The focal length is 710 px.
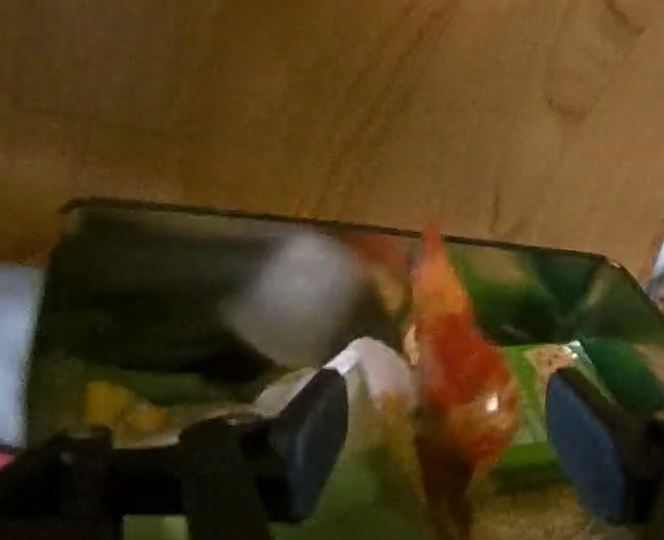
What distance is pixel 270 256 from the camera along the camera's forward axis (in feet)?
0.715

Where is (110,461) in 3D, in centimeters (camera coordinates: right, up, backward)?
(-3.1, -2.6, -9.3)

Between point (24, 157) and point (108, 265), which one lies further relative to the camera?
point (24, 157)

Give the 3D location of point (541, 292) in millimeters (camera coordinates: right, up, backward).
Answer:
(78, -9, -257)

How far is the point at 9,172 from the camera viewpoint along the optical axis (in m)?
0.296

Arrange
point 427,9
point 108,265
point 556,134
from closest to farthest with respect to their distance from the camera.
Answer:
point 108,265, point 427,9, point 556,134

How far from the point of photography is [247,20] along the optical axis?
274 millimetres

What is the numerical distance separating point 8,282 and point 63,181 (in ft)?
0.185

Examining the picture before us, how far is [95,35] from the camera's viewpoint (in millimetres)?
270

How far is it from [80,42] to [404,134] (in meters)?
0.152

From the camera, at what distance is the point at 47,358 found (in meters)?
0.158

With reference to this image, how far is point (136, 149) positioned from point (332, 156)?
3.57 inches

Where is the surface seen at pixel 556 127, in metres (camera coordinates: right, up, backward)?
(0.107, 0.068, -0.324)

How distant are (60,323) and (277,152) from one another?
17.1cm

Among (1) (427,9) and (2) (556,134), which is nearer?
(1) (427,9)

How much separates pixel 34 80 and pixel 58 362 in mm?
167

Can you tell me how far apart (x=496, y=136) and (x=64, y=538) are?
0.291 m

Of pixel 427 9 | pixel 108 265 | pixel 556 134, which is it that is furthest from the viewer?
pixel 556 134

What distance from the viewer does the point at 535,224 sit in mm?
367

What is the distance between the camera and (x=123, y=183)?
1.028 ft

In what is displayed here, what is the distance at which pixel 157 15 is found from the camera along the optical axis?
0.269 meters

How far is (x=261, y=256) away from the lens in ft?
0.713
